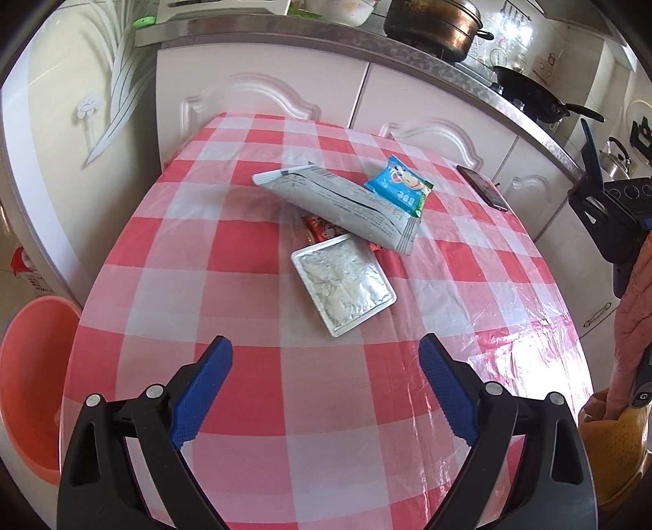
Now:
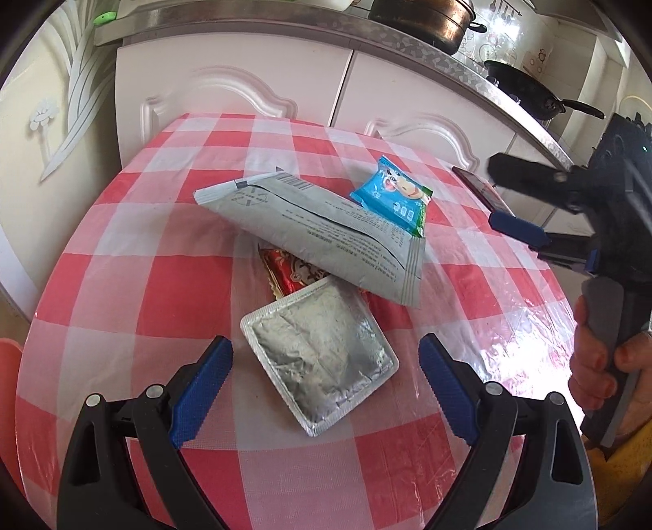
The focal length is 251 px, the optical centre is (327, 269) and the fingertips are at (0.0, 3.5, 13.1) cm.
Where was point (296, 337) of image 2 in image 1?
[327, 268]
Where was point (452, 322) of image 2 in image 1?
[439, 279]
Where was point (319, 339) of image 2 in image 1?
[341, 271]
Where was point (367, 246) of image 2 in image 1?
[375, 215]
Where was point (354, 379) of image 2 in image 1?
[364, 301]
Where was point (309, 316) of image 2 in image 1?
[335, 256]
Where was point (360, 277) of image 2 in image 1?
[369, 233]
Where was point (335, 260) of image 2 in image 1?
[352, 223]
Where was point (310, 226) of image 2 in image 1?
[336, 201]
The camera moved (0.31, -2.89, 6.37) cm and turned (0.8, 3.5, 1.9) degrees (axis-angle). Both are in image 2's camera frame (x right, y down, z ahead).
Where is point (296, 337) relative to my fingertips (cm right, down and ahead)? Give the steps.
Same point in image 1: (327, 268)
Lens distortion: small
Without the rotation = (327, 268) rotated by (-0.8, -3.5, -1.9) degrees = (312, 272)
Shift in y = 272 - 337 = -65 px
Pixels from centre = 272 - 269 = 3 px
Depth = (focal length * move down - pixels from centre * move ahead) / shift = (251 * (-2.89) - 3 * 6.37) / (-65) = (-725.39 - 19.11) / (-65) = -744.5 / (-65) = 11.5 cm
Right of the camera = (x - centre x) * depth / focal length = (296 - 327) * 11.5 / 251 = -1.4 cm
Down from the camera = (y - centre y) * depth / focal length = (337 - 269) * 11.5 / 251 = 3.1 cm
Offset = (right, down, depth) - fingertips = (-1.4, 3.1, 11.5) - (0.0, 3.5, 13.1) = (-1.4, -0.4, -1.6) cm
Between the fingers? yes
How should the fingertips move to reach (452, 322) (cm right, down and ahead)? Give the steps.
Same point in image 1: (439, 279)
Lens distortion: too large to triangulate
Depth by eye: about 16.4 cm
Right of the camera: about 9.1 cm
Down from the camera: about 3.8 cm
Offset = (right, down, depth) - fingertips = (9.1, 3.8, 16.4) - (0.0, 3.5, 13.1) = (9.1, 0.3, 3.3) cm
Between the fingers? no
